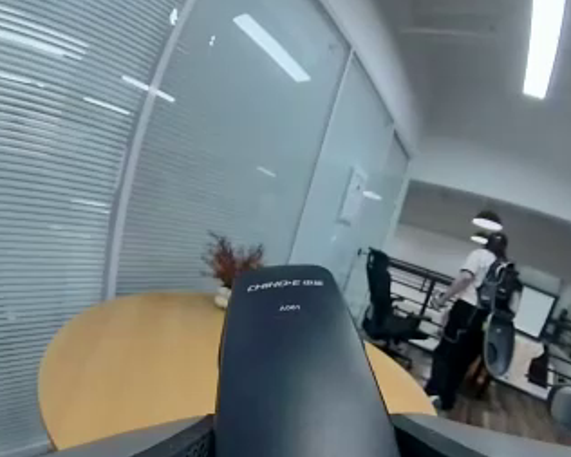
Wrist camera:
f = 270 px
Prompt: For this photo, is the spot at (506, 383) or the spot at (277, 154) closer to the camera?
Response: The spot at (277, 154)

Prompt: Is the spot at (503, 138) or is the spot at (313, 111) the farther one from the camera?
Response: The spot at (503, 138)

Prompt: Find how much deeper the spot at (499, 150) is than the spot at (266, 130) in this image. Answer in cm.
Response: 132 cm

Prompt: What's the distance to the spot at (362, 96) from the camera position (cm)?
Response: 196 cm

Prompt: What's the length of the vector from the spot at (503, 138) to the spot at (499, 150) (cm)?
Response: 17 cm

